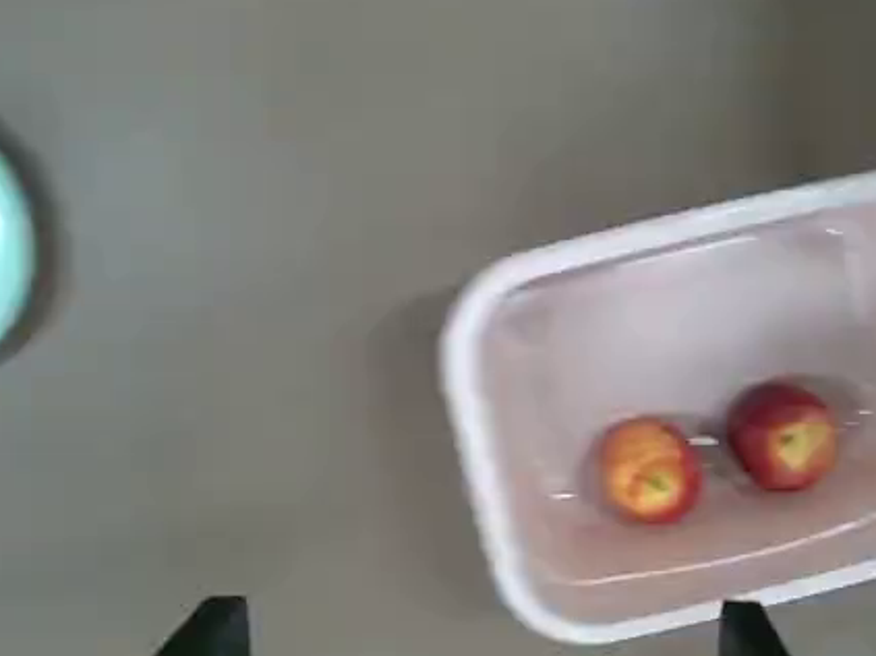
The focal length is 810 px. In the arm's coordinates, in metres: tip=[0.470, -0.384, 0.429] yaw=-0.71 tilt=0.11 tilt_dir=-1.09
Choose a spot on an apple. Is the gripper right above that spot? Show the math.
Apple: at (783, 431)
Where the gripper would land: (470, 355)
Gap right in the picture ≈ 0.208 m
Gap up in the picture ≈ -0.067 m
Picture right, in the arm's axes = (cos(yaw), sin(yaw)) = (cos(-0.71), sin(-0.71)) = (0.758, -0.652)
Picture up, in the arm's axes = (-sin(yaw), cos(yaw)) = (0.652, 0.758)
Move = gap right · picture right + gap up · picture up = 0.208 · (0.758, -0.652) + (-0.067) · (0.652, 0.758) = (0.114, -0.186) m
Goal = tip + move = (0.470, -0.384) + (0.114, -0.186) = (0.584, -0.570) m
Length of the move = √(0.114² + (-0.186)²) = 0.218 m
Lined up (within 0.02 m)? 0.218 ≥ 0.02, so no
